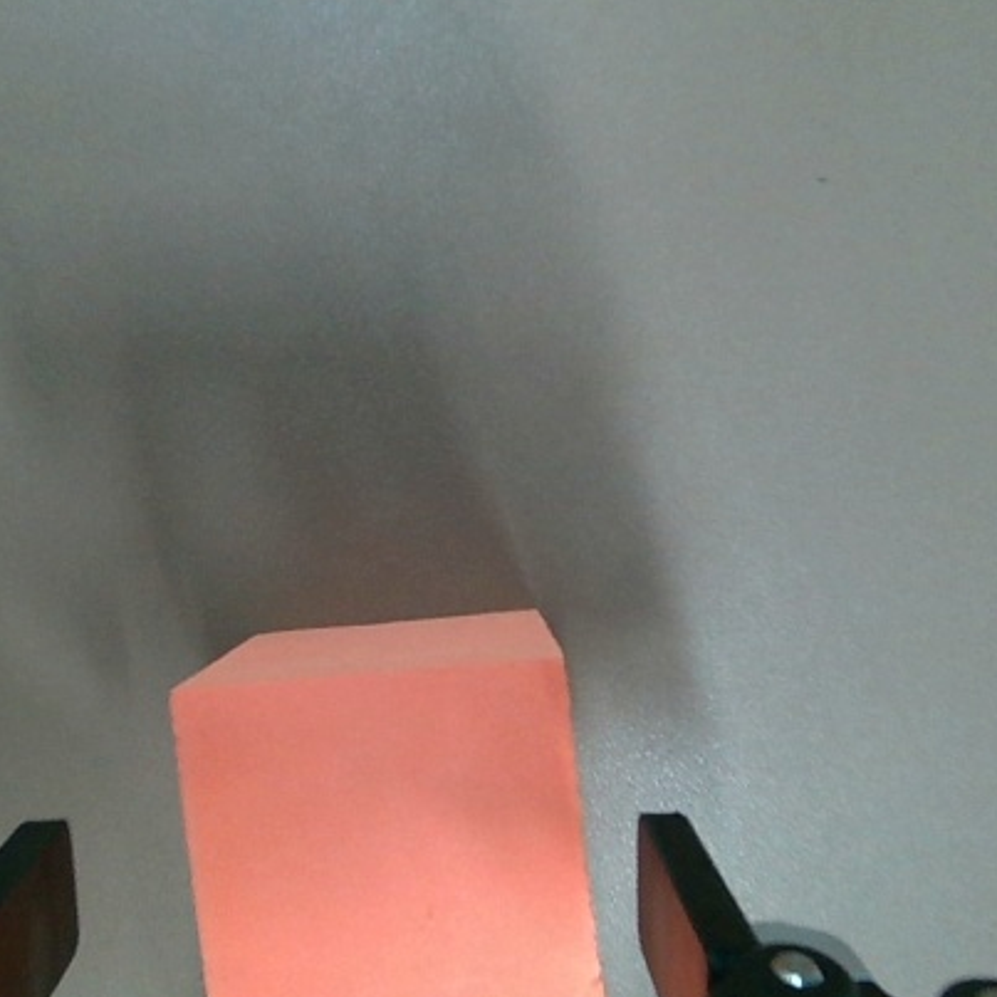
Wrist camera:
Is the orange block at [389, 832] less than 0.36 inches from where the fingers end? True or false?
false

